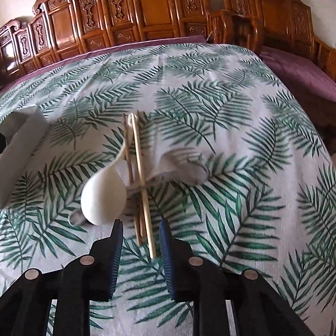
**Question:** Given 100 mm, is the grey utensil at (183, 164) nearer the camera than that? (Y/N)
**Answer:** N

**Question:** What's the z-distance of the point at (76, 151) from the camera? Report lengths in mm.
**Answer:** It's 256 mm away.

**Question:** For this image, determine the depth of the white ladle-like spoon at (103, 194). Report lengths in mm.
**Answer:** Maybe 171 mm.

